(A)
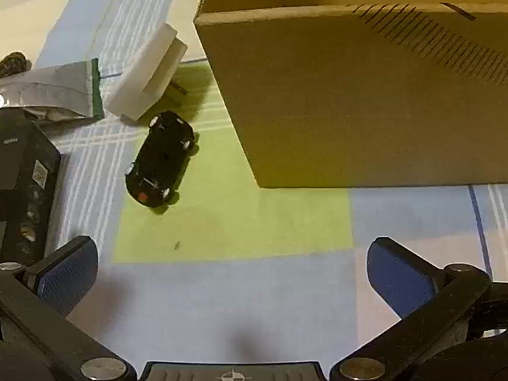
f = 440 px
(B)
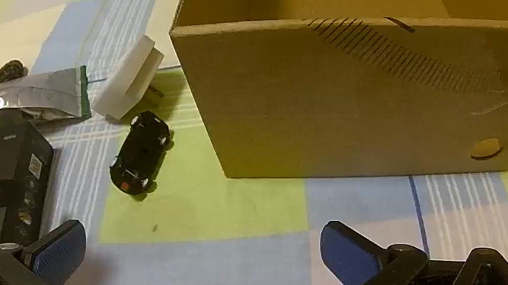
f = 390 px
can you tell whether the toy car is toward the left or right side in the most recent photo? Left.
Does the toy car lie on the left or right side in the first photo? Left.
